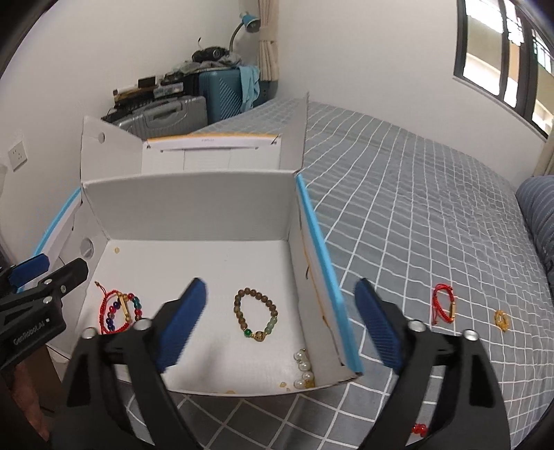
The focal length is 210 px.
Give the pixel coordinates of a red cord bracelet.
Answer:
(103, 305)

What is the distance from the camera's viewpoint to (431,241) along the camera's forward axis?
0.37 m

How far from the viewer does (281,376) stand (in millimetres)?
185

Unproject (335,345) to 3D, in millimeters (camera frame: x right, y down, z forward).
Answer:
(37, 85, 131)

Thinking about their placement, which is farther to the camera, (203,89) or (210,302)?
(203,89)

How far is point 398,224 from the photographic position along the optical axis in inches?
15.73

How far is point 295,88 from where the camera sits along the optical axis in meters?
1.07

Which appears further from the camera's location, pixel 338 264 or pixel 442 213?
pixel 442 213

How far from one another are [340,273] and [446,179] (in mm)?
682

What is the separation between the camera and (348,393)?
16.9cm

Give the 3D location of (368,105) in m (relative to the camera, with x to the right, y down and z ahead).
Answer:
(0.449, -0.631, 0.930)

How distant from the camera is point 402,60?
0.69 metres

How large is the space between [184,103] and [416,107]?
3.571 ft

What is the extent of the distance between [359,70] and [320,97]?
0.922 feet

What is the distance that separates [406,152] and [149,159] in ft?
2.95

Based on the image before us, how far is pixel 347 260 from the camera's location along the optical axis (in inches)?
12.27

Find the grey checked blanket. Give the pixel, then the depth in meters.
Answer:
(415, 215), 0.439 meters

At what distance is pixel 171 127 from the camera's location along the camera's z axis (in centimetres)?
70.5

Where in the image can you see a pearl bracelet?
[304, 372]

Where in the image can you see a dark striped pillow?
[540,221]

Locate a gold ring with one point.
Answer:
(501,320)

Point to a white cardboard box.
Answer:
[194, 211]

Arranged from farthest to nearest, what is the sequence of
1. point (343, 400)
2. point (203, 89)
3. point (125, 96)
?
point (203, 89)
point (125, 96)
point (343, 400)
